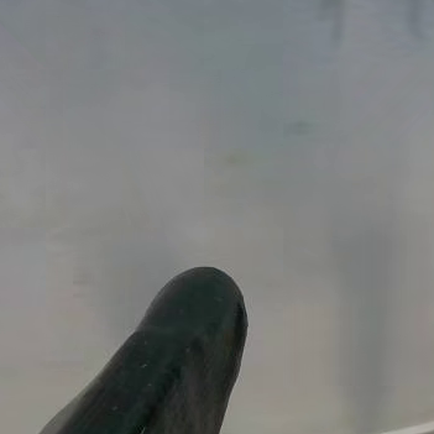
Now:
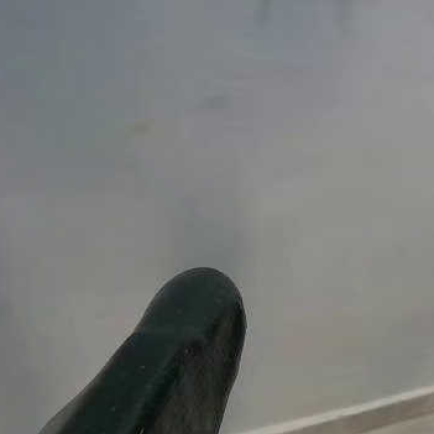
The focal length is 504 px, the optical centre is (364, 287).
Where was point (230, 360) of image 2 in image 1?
on the gripper
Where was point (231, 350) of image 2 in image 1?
on the gripper
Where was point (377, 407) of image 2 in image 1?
out of view
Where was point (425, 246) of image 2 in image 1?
out of view
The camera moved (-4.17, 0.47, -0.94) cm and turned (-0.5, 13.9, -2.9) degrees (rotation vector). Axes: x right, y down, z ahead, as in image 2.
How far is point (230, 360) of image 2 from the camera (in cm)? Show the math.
Same point in image 1: it moves with the camera, so can't triangulate
Depth by eye ~ 9.6 cm
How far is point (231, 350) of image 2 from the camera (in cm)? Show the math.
Same point in image 1: it moves with the camera, so can't triangulate
Depth by eye ~ 9.6 cm
